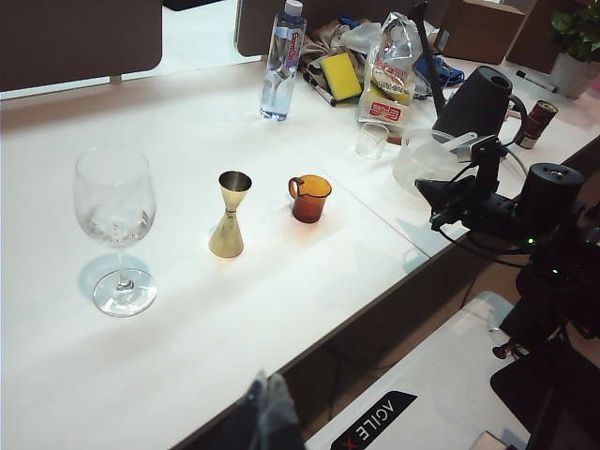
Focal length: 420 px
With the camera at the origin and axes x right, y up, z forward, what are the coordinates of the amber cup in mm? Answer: (6, 59, 691)
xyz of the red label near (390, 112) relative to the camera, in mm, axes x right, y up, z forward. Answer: (186, 256, 964)
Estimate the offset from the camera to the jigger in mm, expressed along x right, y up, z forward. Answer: (-119, -25, 618)
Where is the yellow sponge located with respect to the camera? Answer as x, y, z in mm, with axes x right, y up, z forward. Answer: (75, 376, 1033)
